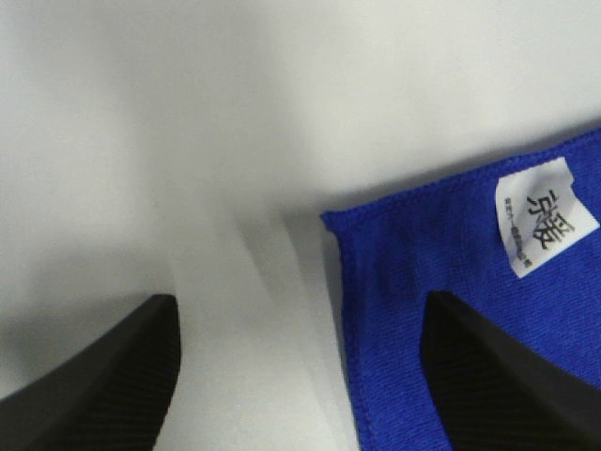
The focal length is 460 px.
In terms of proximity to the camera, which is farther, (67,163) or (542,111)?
(542,111)

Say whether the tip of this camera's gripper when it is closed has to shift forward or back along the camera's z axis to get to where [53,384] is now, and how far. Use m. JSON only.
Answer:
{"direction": "back", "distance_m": 0.044}

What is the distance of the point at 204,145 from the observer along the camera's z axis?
0.13 m

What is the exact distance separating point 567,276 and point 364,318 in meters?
0.07

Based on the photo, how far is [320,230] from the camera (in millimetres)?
140

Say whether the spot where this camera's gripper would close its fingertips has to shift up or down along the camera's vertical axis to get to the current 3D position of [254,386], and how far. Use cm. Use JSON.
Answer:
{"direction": "down", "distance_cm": 2.3}

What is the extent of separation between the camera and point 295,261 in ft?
0.46

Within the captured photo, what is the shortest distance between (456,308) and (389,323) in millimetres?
46

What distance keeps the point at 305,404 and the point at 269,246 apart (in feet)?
0.17

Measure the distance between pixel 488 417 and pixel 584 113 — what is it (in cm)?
11.7

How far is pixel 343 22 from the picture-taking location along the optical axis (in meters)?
0.13

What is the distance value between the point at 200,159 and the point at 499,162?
3.62 inches

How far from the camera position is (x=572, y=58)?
0.15m

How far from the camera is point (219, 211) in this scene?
13.2 cm

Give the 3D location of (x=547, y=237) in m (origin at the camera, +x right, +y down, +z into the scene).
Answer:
(0.075, 0.010, 0.141)

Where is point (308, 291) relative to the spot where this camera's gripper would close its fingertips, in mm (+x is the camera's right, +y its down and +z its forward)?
(3, -5, 21)

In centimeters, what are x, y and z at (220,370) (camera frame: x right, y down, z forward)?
(-2.3, 4.9, 13.8)

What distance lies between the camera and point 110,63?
0.395ft

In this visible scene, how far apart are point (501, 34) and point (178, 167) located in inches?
4.23

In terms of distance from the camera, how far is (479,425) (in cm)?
9.0

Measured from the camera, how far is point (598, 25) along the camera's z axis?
155mm

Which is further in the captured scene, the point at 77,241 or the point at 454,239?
the point at 454,239

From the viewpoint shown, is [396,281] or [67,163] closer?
[67,163]

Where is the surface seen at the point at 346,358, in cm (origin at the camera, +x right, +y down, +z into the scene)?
(1.5, 4.8, 14.6)

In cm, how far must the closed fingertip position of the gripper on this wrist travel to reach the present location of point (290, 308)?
2.0
